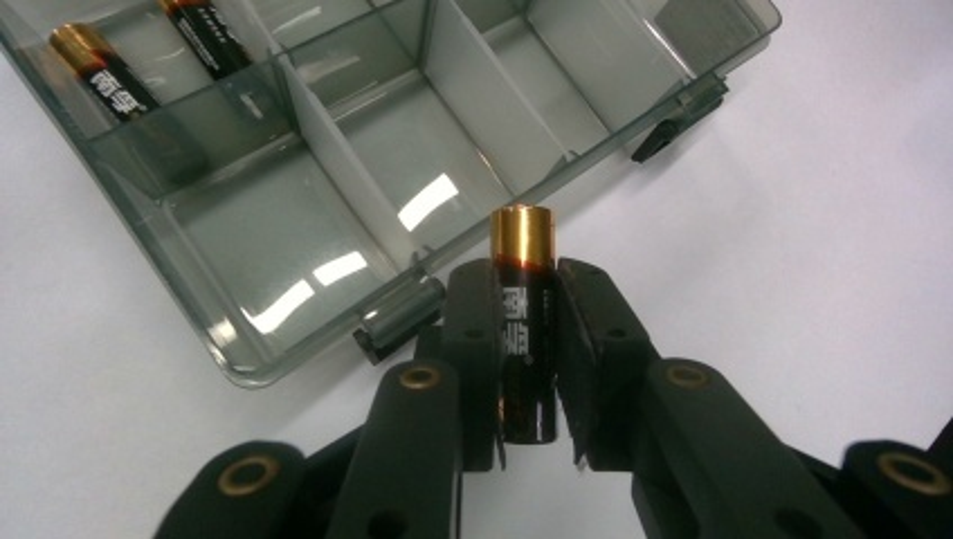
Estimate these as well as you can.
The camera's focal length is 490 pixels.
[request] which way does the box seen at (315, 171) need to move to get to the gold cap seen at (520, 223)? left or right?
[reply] right
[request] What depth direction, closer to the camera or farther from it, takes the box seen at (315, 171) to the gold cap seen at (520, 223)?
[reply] closer
